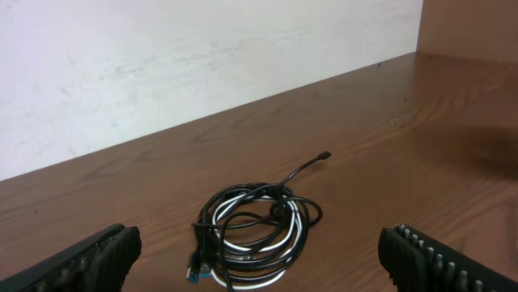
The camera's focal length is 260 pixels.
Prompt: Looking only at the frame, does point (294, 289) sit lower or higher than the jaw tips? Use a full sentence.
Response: In the frame, point (294, 289) appears lower than the jaw tips.

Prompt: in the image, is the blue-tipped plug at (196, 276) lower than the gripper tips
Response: Yes.

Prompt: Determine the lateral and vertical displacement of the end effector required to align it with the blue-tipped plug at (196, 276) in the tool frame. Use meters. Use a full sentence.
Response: Aligning the claw with the blue-tipped plug at (196, 276) in gripper coordinates takes 0.067 meters left and 0.171 meters down.

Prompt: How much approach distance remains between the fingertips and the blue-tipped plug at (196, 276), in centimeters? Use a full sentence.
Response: The axial distance from the jaws to the blue-tipped plug at (196, 276) is 11.5 centimeters.

